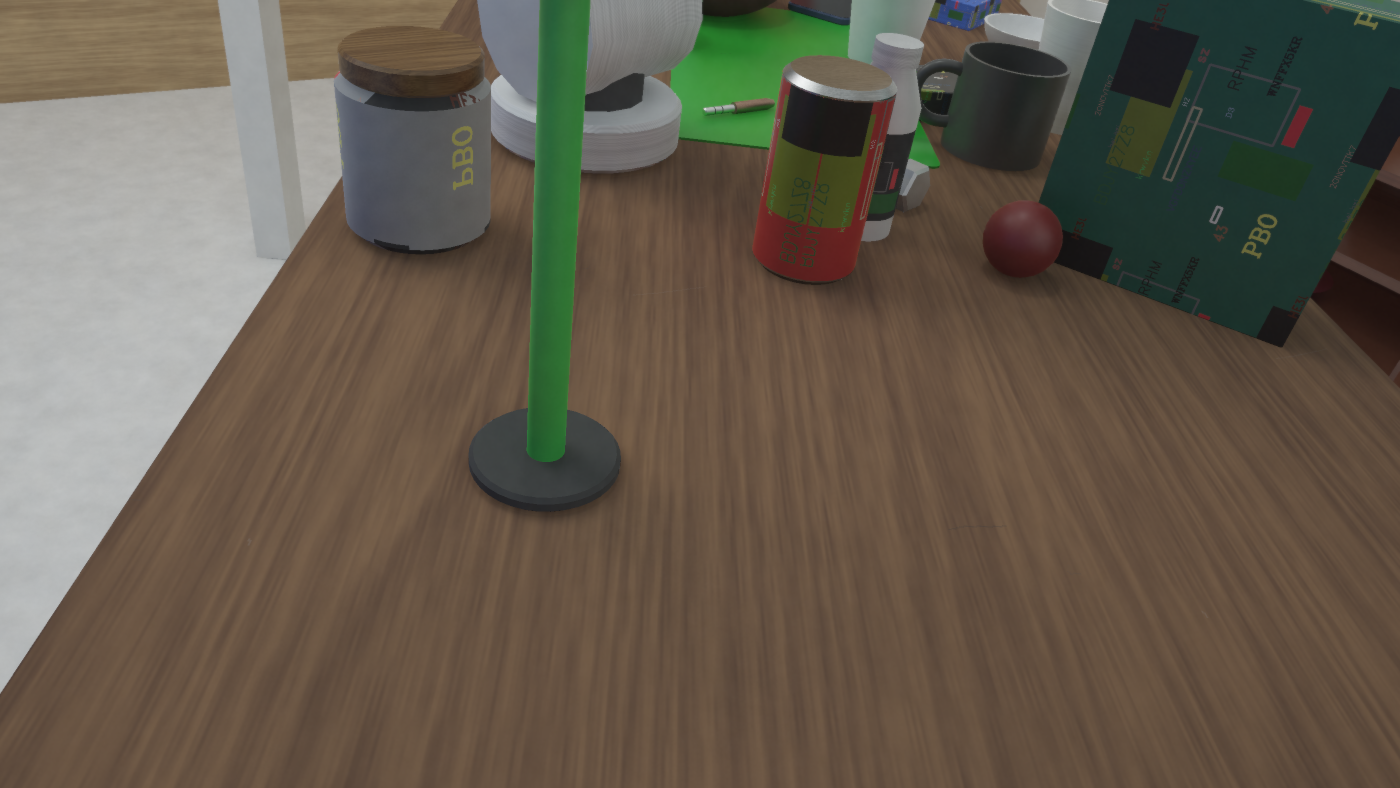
[request] Compute the depth difference, the plug located at (741,107) minus the jar located at (414,138). Give it in centimetres.
[reply] That's about 28.7cm.
[request] What's the camera's distance to the spot at (86,172)? Give it in centimetres.
[reply] The depth is 236.8cm.
[request] Tell me how far into the scene the can located at (822,167) sits, measured from the camera. Give it in centimetres.
[reply] 57.0cm, roughly.
[request] How far back from the lens is the ball located at (1022,239)? Give it in centimetres.
[reply] I'd say 62.8cm.
[request] How far is the spot at (621,96) from me, looking through this camera? Give it in centimetres.
[reply] It's roughly 70.9cm from the lens.
[request] how far the ball located at (1022,239) from the can located at (822,167)
Give it in centimetres.
[reply] roughly 14.8cm
[request] The spot at (466,171) and the spot at (729,641): which of them is farther from the lens?
[reply] The farther one is the spot at (466,171).
